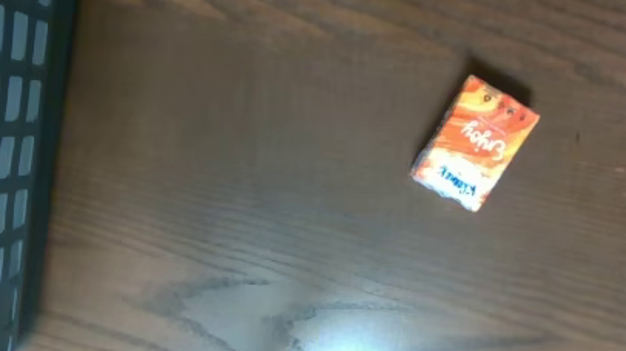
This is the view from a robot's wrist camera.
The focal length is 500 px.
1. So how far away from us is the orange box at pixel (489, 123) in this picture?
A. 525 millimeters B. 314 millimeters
B.
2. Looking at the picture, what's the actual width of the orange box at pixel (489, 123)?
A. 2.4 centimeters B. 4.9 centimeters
B.
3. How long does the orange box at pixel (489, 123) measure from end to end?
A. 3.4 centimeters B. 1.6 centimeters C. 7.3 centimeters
C.
